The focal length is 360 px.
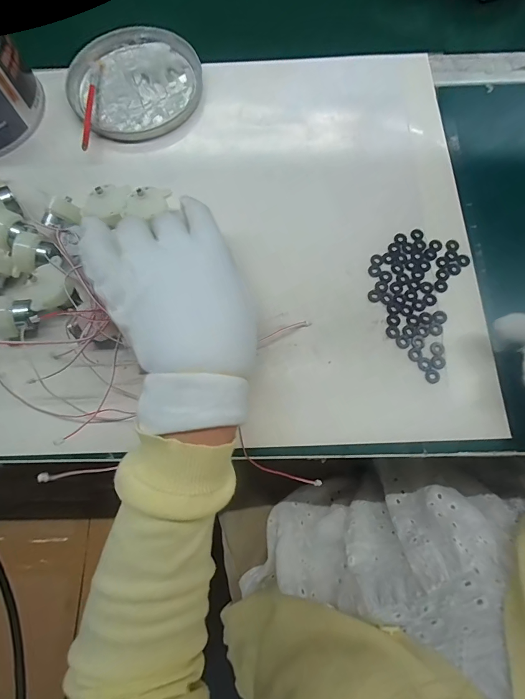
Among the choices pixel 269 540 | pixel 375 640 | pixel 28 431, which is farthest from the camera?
pixel 269 540

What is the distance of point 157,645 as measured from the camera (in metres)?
0.213

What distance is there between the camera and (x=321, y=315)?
292 millimetres

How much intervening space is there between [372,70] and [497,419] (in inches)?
13.63

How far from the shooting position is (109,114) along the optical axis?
35.4 centimetres

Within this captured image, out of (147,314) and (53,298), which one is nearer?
(147,314)

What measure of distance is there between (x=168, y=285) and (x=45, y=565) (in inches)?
18.35

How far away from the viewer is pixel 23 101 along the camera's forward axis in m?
0.332

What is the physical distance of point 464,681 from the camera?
0.186 metres

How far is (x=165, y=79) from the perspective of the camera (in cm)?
36.4

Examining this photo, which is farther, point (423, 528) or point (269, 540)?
point (269, 540)

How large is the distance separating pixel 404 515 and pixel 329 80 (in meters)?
0.425

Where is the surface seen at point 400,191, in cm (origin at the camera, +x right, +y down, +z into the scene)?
(12.2, -14.0, 31.9)

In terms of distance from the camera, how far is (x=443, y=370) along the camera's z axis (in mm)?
276

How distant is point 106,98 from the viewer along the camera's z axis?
36.0cm

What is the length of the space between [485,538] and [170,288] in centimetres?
30.6

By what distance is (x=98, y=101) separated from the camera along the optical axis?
35.9 centimetres

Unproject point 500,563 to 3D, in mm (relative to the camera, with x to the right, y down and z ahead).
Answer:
(173, 156, 262)

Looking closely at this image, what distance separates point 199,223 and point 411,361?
190 millimetres

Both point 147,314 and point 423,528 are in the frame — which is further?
point 423,528

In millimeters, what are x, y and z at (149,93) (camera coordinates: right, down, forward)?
(-113, -256, 361)

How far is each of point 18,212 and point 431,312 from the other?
0.356 meters

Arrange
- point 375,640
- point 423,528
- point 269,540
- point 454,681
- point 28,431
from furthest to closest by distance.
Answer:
point 269,540 → point 423,528 → point 28,431 → point 375,640 → point 454,681
